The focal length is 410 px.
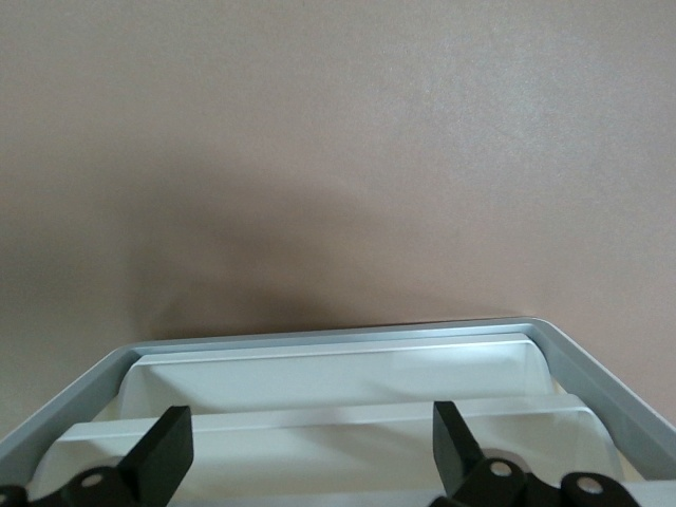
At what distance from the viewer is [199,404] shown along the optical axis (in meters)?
0.27

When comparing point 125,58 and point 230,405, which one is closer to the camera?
point 125,58

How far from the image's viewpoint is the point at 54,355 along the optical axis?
0.954ft

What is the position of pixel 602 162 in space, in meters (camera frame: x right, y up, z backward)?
(0.152, 0.056, -0.237)

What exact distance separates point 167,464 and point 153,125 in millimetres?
194

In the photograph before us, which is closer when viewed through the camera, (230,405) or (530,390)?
(530,390)

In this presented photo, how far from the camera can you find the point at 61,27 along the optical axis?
0.761 feet

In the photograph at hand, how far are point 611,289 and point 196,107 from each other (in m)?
0.28

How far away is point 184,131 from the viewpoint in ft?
0.80

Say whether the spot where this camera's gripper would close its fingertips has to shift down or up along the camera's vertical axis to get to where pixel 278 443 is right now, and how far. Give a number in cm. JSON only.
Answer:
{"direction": "down", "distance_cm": 2.4}

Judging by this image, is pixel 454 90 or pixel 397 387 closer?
pixel 454 90

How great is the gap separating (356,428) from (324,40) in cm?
20.4

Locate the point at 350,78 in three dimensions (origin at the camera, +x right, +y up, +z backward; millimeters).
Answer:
(5, 102, -232)

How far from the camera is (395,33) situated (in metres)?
0.22

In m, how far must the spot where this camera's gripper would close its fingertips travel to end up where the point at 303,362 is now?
0.10

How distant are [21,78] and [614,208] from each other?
1.184 ft

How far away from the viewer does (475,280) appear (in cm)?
26.0

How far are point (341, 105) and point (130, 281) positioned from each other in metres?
0.18

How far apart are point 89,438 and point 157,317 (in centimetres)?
9.8

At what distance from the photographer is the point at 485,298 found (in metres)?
0.26

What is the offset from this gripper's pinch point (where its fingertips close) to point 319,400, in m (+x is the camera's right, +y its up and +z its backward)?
(-0.004, -0.029, -0.098)

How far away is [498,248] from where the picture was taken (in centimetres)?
25.4

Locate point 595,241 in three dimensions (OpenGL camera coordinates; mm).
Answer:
(156, 10, -249)

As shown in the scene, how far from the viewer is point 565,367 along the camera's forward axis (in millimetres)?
215

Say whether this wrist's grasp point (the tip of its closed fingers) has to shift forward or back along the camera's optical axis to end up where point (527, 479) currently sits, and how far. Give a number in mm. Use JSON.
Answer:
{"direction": "back", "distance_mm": 62}
